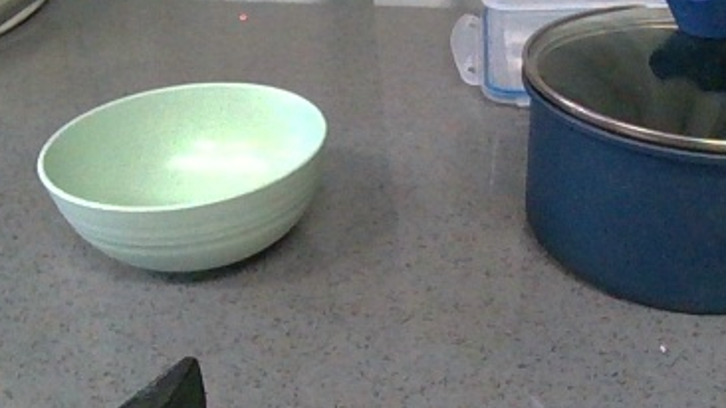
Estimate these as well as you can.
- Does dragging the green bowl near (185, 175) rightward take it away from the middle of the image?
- no
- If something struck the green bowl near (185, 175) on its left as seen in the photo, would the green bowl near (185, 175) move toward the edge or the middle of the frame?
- the middle
